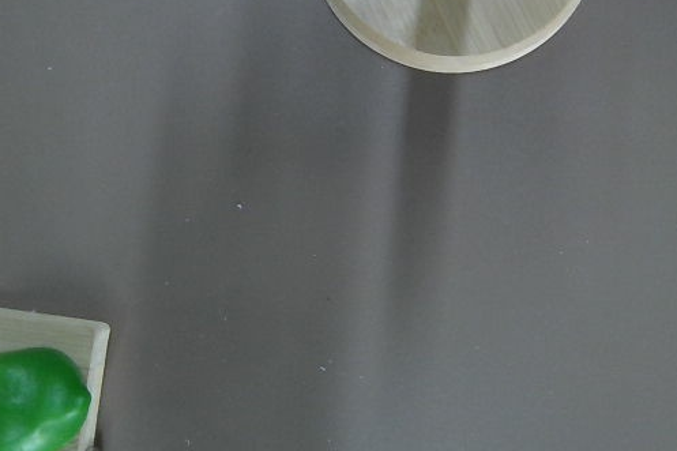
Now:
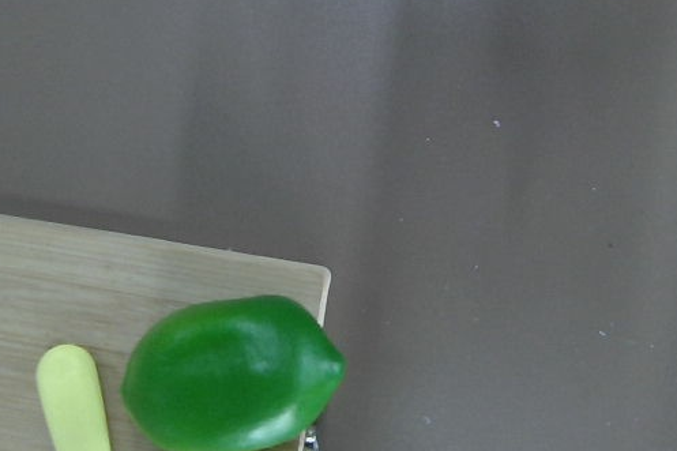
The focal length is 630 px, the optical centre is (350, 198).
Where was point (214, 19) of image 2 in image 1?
[23, 132]
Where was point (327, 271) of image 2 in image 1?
[104, 326]
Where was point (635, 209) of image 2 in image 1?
[347, 269]
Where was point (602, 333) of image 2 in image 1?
[323, 367]
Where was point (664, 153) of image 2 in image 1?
[368, 226]
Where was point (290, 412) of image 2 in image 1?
[38, 434]
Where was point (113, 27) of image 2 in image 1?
out of view
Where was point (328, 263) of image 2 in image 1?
[110, 319]
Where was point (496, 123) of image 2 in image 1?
[239, 206]
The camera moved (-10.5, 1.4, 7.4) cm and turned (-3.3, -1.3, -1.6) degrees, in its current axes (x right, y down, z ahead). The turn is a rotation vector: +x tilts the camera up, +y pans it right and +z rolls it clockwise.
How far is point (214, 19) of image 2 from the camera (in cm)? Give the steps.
In image 1: (23, 132)
Lens distortion: small
Without the rotation = (23, 132) rotated by (3.3, 1.3, 1.6) degrees = (41, 87)
Shift in x = 41 - 214 = -173 px
Pixels from centre = 41 - 350 = -309 px
Depth = (focal length · move right - pixels from centre · move ahead) / shift = (630 · (-10.5) - (-309) · 7.4) / (-173) = (-6615 - (-2286.6)) / (-173) = -4328.4 / (-173) = 25.0 cm
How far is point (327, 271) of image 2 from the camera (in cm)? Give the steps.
In image 1: (104, 326)
Lens distortion: small
Without the rotation = (104, 326) rotated by (3.3, 1.3, 1.6) degrees = (120, 281)
Shift in x = 120 - 327 = -207 px
Pixels from centre = 120 - 350 = -230 px
Depth = (focal length · move right - pixels from centre · move ahead) / shift = (630 · (-10.5) - (-230) · 7.4) / (-207) = (-6615 - (-1702)) / (-207) = -4913 / (-207) = 23.7 cm
